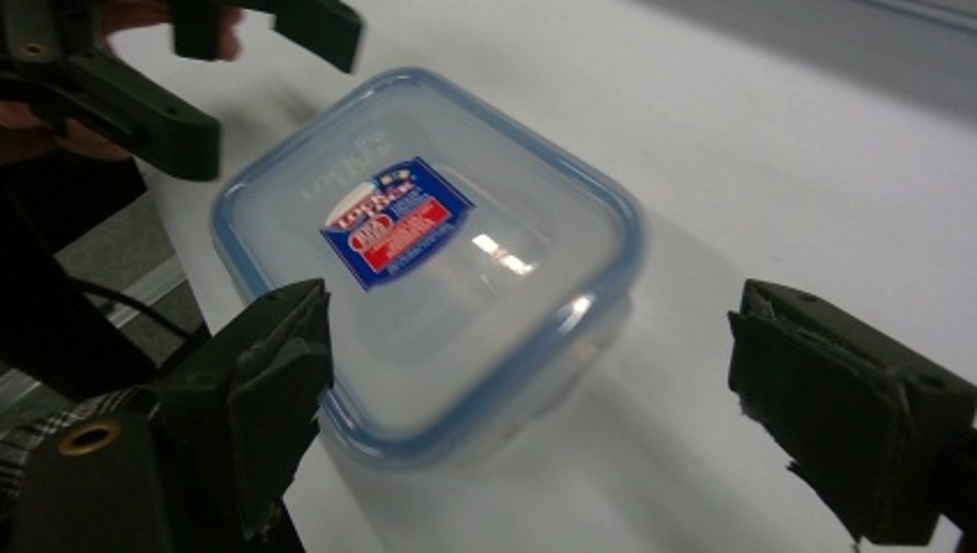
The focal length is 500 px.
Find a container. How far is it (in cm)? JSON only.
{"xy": [427, 252], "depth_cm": 13.2}
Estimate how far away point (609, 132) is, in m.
0.21
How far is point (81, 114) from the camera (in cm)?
14.3
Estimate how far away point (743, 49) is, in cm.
21.5
